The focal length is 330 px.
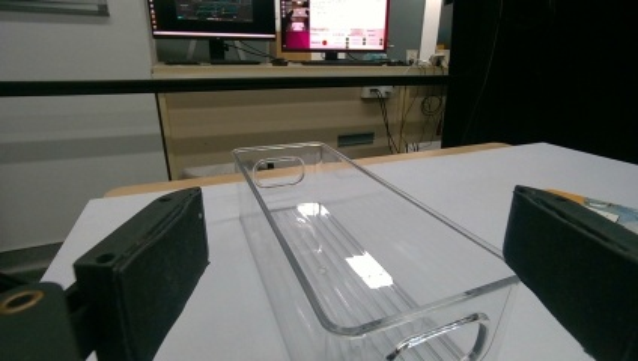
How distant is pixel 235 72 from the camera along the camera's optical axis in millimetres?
1362

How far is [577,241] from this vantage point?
69 millimetres

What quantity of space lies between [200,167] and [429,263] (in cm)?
142.2

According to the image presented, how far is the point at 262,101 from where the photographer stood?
1461mm

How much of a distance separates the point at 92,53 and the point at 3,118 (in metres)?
0.367

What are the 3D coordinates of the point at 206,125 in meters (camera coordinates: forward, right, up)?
(1.410, -0.490, 0.236)

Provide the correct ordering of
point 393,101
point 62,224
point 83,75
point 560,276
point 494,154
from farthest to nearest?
point 393,101 → point 62,224 → point 83,75 → point 494,154 → point 560,276

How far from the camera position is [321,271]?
26.3cm

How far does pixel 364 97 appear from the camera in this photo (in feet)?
5.398

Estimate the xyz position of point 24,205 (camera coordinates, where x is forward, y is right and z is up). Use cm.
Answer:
(122.5, -111.8, -9.5)

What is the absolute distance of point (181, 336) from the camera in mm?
202

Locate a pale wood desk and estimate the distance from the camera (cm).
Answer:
(301, 113), 155.2 cm

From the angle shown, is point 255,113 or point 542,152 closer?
point 542,152

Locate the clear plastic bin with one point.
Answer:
(361,248)

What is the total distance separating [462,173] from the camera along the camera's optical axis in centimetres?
49.2

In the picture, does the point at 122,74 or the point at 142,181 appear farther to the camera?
the point at 142,181

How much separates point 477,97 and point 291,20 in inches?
40.49

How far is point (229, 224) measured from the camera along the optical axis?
0.335 meters

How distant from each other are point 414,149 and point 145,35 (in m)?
1.417
